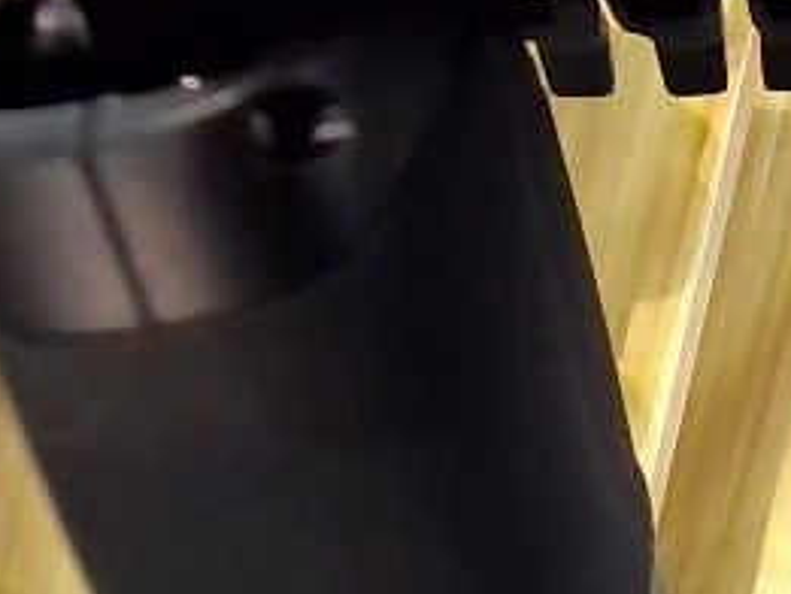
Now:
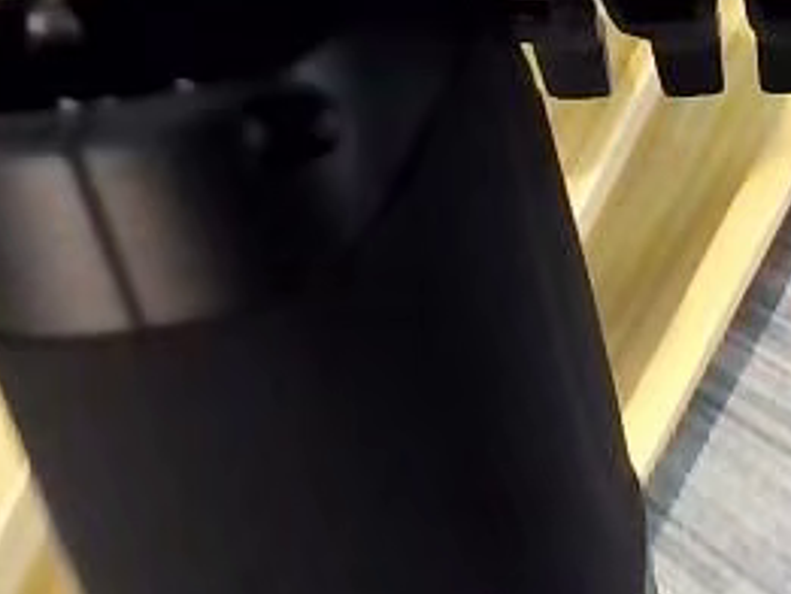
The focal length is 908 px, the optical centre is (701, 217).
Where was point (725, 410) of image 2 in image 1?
out of view
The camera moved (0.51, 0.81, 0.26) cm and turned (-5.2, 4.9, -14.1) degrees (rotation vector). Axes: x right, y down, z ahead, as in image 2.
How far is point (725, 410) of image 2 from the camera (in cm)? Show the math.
Same point in image 1: out of view, so can't triangulate
Estimated depth ≈ 64.5 cm
